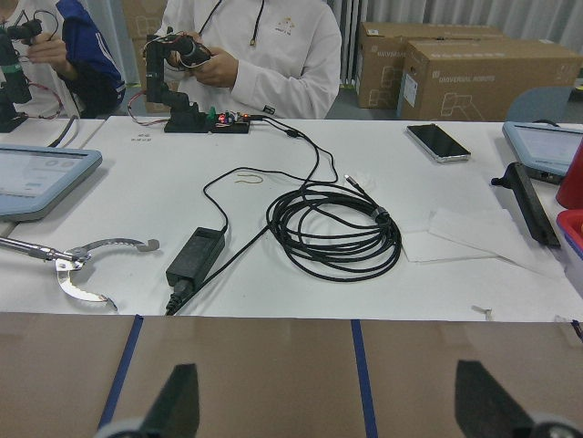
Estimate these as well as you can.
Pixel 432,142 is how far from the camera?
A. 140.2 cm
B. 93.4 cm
B. 93.4 cm
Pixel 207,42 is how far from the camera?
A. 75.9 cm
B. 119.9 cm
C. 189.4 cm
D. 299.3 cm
B. 119.9 cm
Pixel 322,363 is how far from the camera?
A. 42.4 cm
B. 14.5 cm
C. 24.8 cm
A. 42.4 cm
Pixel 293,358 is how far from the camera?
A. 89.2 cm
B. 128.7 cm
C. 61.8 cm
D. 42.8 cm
D. 42.8 cm
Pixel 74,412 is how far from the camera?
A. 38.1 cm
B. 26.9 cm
A. 38.1 cm
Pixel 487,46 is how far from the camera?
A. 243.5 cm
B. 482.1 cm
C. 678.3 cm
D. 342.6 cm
A. 243.5 cm
